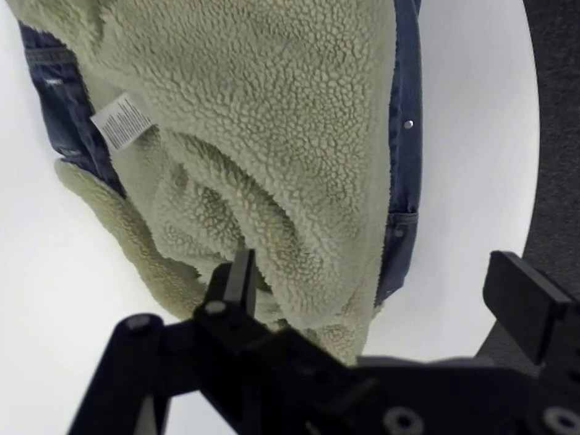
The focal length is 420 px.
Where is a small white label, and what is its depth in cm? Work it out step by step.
Pixel: (122, 123)
Endpoints: (109, 104), (134, 140)
Span in pixels = √((134 − 109)² + (140 − 104)²) = 44 px
Real span ≈ 3.9 cm
Depth = focal length × real span / span in pixels = 420 × 3.9 / 44 = 37.2 cm
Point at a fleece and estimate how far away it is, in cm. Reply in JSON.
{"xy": [254, 69], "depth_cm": 27.7}
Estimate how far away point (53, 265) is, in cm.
55.2
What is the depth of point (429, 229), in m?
0.490
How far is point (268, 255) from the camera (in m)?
0.297
